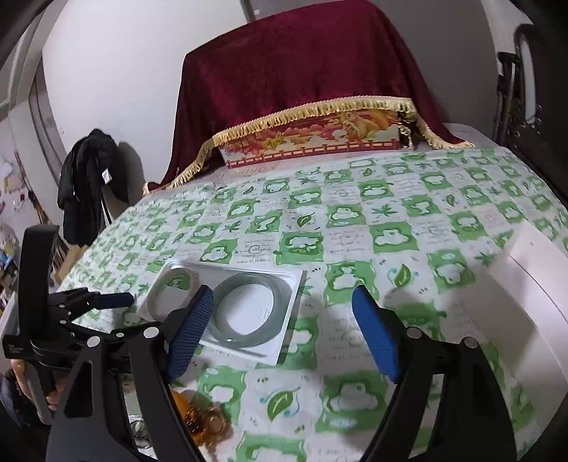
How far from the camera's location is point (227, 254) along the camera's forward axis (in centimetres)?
23.5

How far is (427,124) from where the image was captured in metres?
0.313

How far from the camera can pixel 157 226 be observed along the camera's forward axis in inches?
14.06

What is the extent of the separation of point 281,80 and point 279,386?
1.451 feet

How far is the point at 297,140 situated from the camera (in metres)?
0.418

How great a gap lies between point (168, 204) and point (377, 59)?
0.505 meters

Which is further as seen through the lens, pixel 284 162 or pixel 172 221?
pixel 284 162

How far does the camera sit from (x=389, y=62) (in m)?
0.249

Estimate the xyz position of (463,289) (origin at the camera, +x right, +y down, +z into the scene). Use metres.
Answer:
(0.147, 0.046, 0.127)

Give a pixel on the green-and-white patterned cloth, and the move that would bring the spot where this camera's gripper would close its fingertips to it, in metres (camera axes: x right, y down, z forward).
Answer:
(355,220), offset (0.079, -0.049, 0.099)

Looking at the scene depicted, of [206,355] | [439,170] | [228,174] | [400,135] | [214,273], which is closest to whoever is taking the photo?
[206,355]

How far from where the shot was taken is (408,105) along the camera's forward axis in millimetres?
272

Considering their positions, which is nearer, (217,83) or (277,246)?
(277,246)

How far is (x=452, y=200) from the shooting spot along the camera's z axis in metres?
0.206

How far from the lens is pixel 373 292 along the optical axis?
0.156 m

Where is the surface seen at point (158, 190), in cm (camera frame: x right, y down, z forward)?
(-35.3, -12.0, 54.6)

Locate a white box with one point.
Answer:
(533, 302)

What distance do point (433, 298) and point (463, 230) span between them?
0.096 metres

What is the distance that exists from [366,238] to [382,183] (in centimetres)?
11.1
